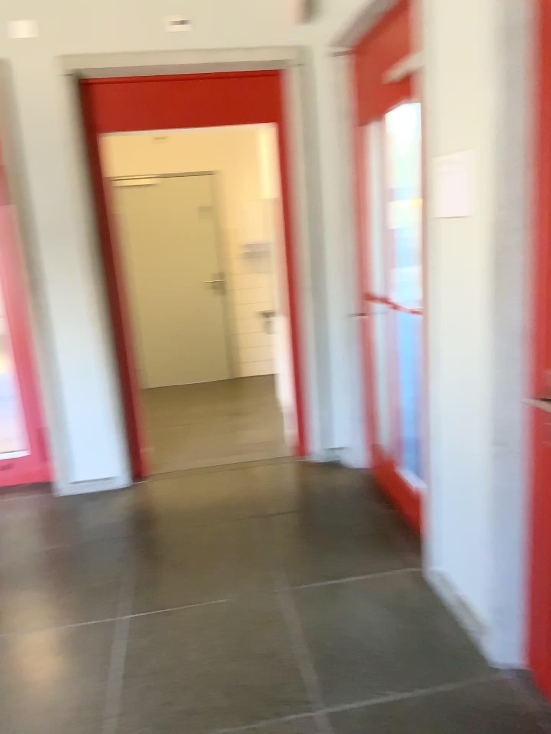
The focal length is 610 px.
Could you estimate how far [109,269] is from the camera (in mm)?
3584

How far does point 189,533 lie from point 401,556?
1.08 meters

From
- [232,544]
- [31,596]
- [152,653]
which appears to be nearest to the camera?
[152,653]

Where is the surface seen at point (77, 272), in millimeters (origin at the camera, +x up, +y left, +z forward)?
(499, 1133, 3520)

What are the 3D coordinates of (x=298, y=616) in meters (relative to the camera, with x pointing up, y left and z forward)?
(-1.01, -0.10, 2.41)

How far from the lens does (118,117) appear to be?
347 centimetres

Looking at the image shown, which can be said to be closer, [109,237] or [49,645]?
[49,645]

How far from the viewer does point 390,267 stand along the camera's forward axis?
318 cm

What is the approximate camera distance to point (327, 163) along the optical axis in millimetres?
3574

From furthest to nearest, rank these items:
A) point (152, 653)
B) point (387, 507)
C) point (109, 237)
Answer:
point (109, 237) > point (387, 507) > point (152, 653)

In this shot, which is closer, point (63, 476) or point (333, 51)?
point (333, 51)

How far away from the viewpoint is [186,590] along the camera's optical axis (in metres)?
2.64

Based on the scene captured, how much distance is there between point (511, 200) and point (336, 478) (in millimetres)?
2315

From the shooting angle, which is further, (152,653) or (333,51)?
(333,51)

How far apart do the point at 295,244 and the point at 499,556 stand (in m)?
2.28

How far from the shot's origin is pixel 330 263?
3.69m

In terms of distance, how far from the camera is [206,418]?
5.00 metres

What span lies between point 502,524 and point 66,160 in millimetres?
2879

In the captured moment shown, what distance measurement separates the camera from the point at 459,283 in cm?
214

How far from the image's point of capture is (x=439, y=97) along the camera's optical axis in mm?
2102

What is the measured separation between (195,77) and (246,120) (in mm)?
368

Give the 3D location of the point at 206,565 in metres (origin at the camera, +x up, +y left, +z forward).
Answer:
(-0.95, 0.31, 2.83)

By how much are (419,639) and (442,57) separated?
6.72ft
